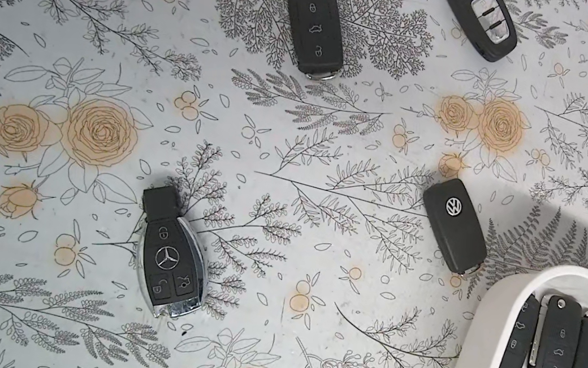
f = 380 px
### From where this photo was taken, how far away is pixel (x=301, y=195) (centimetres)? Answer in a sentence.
The z-distance from the camera to pixel (x=301, y=195) is 27.4 centimetres.

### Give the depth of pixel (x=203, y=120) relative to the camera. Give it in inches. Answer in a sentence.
The estimated depth of pixel (x=203, y=120) from the camera is 11.0 inches.

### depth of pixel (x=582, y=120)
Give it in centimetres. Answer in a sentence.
Pixel (x=582, y=120) lies at roughly 28.8 centimetres from the camera.

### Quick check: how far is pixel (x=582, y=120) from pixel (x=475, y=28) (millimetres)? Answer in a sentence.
The 3D distance between pixel (x=582, y=120) and pixel (x=475, y=28) comes to 124 millimetres.

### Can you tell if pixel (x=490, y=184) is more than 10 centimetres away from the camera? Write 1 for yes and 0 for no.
1

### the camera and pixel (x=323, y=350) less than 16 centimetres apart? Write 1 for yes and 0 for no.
0

